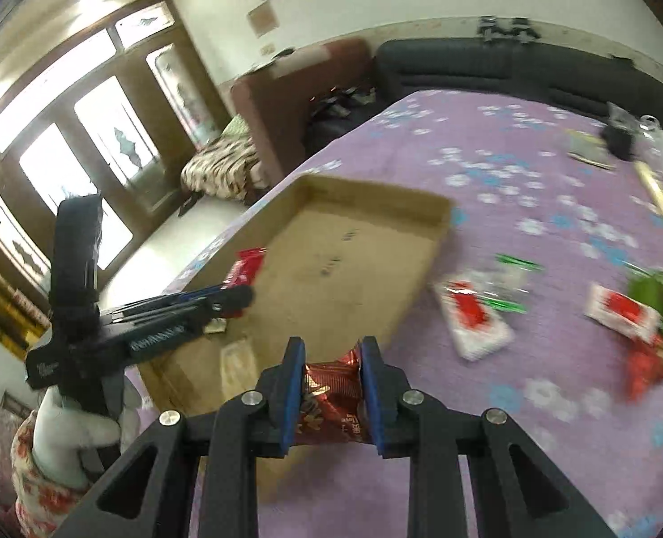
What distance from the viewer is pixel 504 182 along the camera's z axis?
0.270 m

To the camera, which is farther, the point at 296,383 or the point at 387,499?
the point at 387,499

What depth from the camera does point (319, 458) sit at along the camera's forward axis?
6.08 inches

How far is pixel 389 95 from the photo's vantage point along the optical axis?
4.394 ft

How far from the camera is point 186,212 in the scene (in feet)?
8.189

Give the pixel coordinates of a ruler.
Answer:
[661, 199]

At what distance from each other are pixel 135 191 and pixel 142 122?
0.746m

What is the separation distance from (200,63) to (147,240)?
2114 millimetres

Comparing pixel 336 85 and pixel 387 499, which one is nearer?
pixel 387 499

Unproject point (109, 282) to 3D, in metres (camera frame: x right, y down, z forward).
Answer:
(-2.390, 0.139, 2.238)

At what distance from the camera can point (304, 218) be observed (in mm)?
332

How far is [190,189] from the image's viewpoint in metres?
2.409

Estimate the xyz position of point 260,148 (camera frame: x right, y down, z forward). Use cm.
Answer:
(-36.9, -62.9, 130.6)

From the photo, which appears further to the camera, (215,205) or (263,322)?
(215,205)

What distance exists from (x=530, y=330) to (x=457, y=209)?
152mm

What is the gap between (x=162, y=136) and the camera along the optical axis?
227.9 centimetres

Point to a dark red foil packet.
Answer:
(332, 400)

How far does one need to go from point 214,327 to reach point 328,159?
0.304 meters

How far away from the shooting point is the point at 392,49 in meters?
1.164
